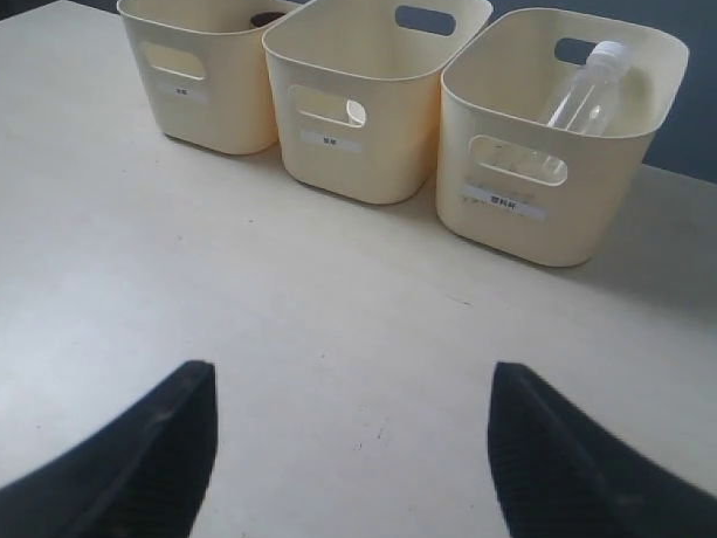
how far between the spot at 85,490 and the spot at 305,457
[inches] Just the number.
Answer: 12.8
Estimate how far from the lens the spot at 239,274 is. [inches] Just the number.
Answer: 19.9
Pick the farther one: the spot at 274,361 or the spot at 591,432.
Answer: spot at 274,361
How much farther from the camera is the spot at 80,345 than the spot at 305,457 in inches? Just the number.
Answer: 2.6
